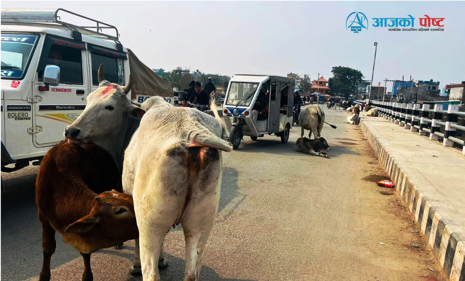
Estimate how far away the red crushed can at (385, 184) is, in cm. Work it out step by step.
Opposite edges: (376, 182), (394, 184)
Actual size ≈ 33.1 cm
Apparent size = √((394 - 376)² + (184 - 182)²) = 18 px
Focal length ≈ 340 px
Depth = focal length · actual size / apparent size = 340 · 33.1 / 18 = 625.2 cm
